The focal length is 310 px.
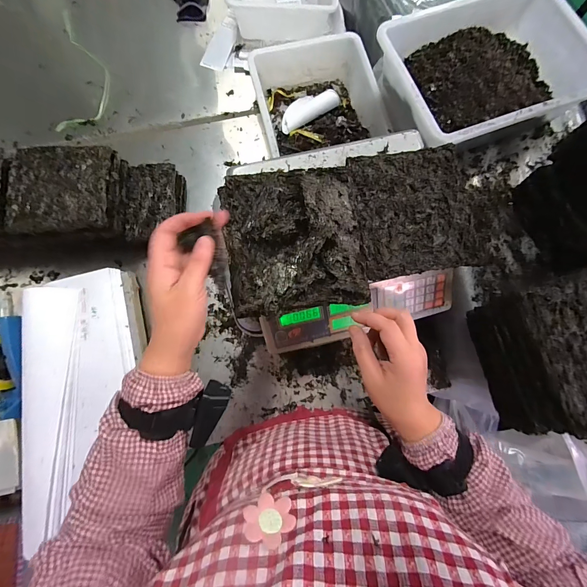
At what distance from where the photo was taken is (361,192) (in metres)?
0.47

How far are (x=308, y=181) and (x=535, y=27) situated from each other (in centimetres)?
62.9

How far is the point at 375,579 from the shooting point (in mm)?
206

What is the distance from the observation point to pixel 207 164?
0.77 metres

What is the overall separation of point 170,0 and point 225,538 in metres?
1.25

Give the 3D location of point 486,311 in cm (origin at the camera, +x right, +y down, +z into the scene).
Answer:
(31.0, 2.7, 48.5)

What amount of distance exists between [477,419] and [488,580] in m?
0.57

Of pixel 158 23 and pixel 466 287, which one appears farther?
pixel 158 23

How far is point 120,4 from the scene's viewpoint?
86.3 cm

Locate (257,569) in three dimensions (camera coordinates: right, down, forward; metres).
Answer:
(-0.024, 0.185, 0.216)

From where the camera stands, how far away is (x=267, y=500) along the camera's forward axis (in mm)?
257

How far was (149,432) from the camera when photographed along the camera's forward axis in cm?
31.4

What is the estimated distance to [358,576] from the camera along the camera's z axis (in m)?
0.21

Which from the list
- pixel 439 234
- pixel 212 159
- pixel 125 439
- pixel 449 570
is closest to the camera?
pixel 449 570

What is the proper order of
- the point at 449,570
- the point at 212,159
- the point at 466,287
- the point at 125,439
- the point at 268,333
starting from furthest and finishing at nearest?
the point at 212,159, the point at 466,287, the point at 268,333, the point at 125,439, the point at 449,570

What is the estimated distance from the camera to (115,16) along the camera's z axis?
850 millimetres

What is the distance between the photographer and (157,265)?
0.997 feet

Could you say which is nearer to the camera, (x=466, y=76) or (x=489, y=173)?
(x=466, y=76)

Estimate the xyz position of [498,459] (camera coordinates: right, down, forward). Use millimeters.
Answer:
(222, 178, 335)

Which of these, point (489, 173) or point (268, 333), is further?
point (489, 173)

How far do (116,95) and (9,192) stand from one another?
39.6 cm

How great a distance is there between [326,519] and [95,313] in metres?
0.62

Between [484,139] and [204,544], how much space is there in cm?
76.2
